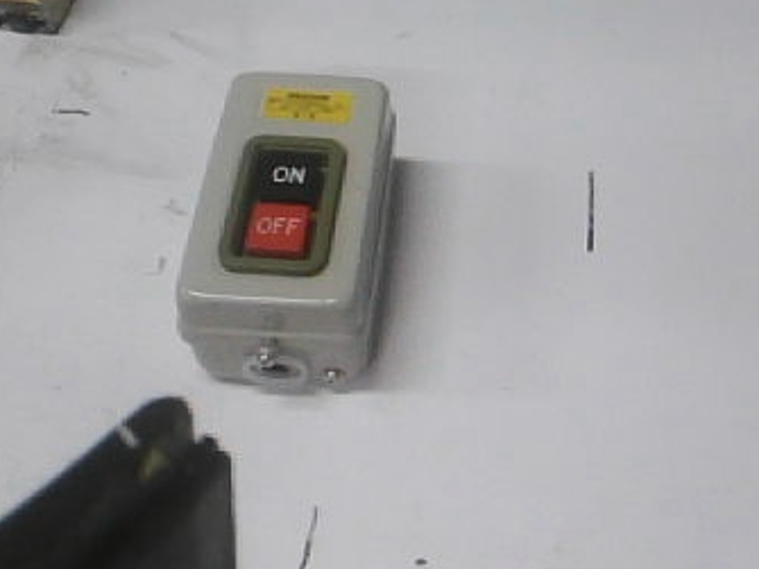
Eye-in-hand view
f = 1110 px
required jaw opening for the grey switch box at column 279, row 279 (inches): 2.4
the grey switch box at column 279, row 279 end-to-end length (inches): 4.2
